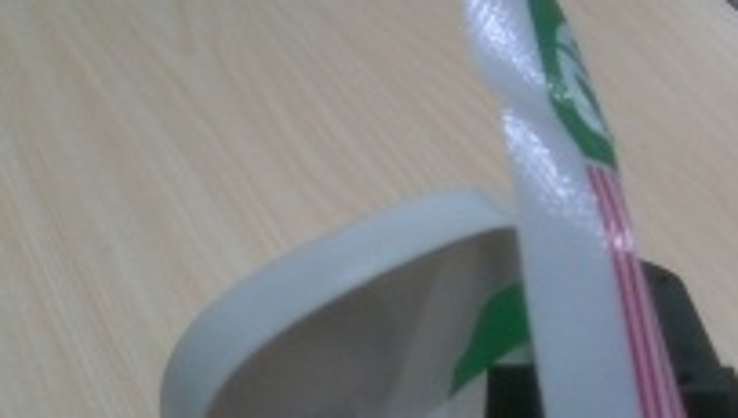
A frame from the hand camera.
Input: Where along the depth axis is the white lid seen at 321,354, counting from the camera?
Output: 5.1 inches.
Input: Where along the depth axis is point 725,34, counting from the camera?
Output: 19.8 inches.
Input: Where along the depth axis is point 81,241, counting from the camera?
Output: 13.8 inches.
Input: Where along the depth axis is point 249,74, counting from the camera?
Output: 17.0 inches.
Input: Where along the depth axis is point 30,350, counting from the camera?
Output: 12.4 inches.
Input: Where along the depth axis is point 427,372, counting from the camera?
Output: 6.4 inches.
